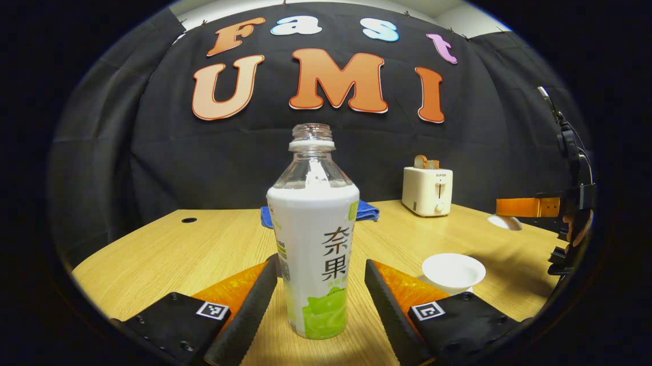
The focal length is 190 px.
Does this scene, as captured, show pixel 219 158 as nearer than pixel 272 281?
No

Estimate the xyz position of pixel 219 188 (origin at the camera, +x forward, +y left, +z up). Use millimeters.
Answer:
(590, 387, -22)

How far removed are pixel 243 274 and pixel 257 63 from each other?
759 millimetres

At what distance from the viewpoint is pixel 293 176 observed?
10.9cm

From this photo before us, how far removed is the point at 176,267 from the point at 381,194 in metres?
0.70

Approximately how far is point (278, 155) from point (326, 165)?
1.779ft

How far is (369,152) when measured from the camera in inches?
26.07

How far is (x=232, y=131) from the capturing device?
56.1cm

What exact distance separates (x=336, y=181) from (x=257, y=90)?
2.062ft

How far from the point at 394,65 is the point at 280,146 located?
0.63 metres

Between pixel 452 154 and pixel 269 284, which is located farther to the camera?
pixel 452 154

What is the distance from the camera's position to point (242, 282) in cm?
9.8

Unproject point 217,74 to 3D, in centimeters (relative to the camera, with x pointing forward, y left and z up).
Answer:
(51.2, 42.6, 50.1)

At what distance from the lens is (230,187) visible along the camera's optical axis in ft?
1.97

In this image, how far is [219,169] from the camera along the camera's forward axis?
1.893ft

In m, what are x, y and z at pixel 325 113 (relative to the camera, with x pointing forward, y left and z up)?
(0.599, 0.000, 0.278)

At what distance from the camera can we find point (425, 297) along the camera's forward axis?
7.7cm

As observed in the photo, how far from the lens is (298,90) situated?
567 mm

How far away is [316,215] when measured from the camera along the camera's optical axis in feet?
0.32

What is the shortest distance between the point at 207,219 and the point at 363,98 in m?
0.73
